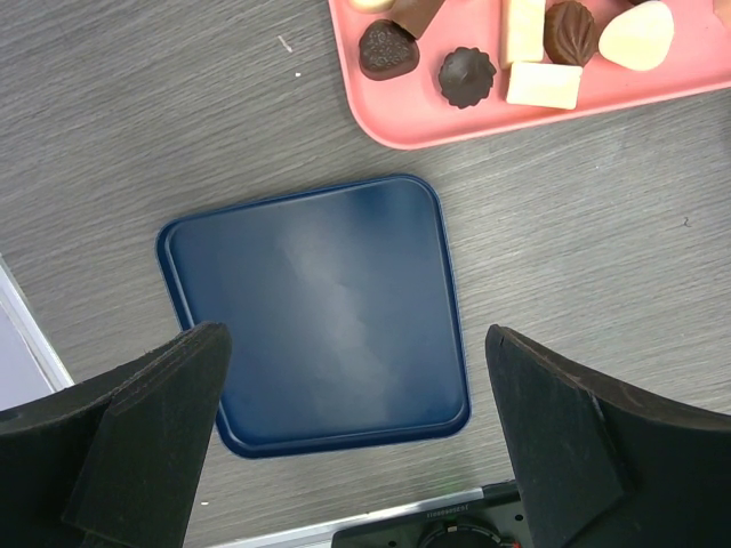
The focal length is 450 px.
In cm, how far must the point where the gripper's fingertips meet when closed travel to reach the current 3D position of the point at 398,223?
14.3

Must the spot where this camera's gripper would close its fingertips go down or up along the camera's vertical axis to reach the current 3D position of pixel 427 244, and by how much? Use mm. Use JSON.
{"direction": "up", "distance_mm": 38}

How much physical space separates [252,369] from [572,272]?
227mm

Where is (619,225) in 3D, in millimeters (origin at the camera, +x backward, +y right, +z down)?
(-271, 154, -31)

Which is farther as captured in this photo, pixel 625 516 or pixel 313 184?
pixel 313 184

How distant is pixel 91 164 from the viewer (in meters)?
0.286

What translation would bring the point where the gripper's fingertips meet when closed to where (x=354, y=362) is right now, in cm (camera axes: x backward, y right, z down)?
(-16.5, -0.5, 4.2)

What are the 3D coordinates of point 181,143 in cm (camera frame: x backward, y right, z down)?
(-27.7, -11.5, -8.3)

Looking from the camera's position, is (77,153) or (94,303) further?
(94,303)

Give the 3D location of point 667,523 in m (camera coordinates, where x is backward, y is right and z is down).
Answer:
(-0.065, 0.044, 0.036)

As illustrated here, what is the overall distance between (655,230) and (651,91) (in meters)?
0.080

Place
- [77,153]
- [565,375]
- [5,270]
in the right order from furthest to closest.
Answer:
[5,270] → [77,153] → [565,375]

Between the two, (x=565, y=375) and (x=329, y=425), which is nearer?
(x=565, y=375)

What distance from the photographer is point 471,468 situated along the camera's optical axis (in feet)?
1.096

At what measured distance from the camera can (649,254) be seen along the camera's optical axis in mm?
275

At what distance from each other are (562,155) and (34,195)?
0.338m

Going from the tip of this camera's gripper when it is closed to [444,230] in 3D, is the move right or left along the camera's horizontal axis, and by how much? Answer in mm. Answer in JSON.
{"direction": "right", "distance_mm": 52}

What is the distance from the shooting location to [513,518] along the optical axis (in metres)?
0.342

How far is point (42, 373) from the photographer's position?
0.339m

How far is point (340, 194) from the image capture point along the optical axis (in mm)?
279

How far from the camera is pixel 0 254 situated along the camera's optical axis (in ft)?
1.018

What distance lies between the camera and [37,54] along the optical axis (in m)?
0.268

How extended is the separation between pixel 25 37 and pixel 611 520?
36.1 centimetres

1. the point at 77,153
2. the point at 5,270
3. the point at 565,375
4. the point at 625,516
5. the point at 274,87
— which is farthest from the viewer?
the point at 5,270

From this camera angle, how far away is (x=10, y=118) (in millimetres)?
280

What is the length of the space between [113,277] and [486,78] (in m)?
0.271

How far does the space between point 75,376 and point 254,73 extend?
260 millimetres
